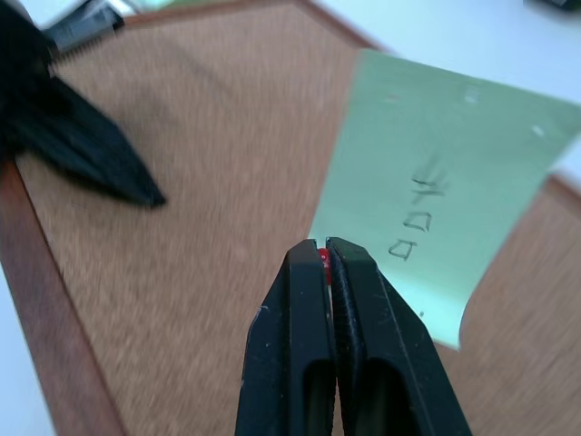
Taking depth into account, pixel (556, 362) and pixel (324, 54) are 25.1 centimeters apart.
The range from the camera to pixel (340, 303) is 7.2 centimeters.
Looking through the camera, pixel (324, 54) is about 28.6 centimeters away.
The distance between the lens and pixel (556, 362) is 15.6 centimeters.
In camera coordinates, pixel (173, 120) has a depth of 21.5 centimeters.
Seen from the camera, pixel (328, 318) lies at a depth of 6.5 centimeters.
